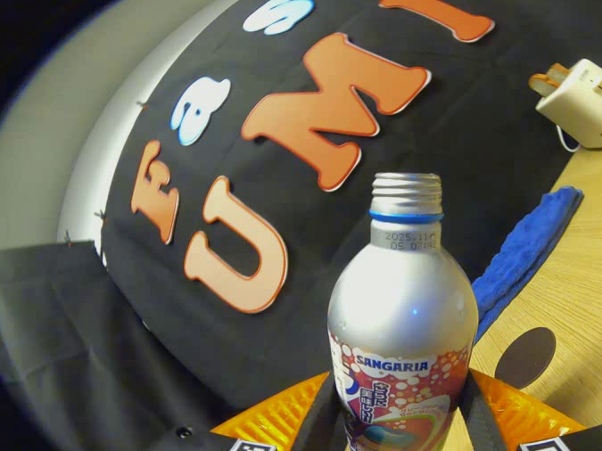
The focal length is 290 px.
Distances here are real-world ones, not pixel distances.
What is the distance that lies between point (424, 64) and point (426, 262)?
604 millimetres

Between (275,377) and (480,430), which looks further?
(275,377)

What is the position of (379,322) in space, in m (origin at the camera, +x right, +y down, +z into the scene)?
(0.025, 0.036, 0.087)

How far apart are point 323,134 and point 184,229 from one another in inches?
17.07

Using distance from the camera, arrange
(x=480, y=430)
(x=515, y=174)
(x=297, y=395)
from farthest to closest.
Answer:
(x=515, y=174), (x=297, y=395), (x=480, y=430)

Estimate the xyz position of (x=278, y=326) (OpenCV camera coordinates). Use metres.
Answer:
(-0.061, 0.252, 0.609)

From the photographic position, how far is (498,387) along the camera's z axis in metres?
0.083

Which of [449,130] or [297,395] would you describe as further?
[449,130]

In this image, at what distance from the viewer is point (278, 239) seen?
591 millimetres

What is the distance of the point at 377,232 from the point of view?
100 millimetres

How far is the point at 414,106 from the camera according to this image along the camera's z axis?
19.71 inches

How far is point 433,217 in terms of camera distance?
9.2 cm

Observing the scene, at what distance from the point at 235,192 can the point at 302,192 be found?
15.8 centimetres

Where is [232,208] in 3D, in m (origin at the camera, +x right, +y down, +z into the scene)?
(-0.155, -0.046, 0.626)

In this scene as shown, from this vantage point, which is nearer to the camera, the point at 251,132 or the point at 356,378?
the point at 356,378

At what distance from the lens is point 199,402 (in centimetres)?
64.6

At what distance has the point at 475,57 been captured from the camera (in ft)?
1.491

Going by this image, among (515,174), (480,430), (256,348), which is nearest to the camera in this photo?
(480,430)

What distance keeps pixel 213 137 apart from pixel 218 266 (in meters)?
0.345

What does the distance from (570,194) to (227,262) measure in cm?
68.6

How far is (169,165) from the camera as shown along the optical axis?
729 millimetres

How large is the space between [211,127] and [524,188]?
0.734m

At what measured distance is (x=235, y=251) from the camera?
638 mm
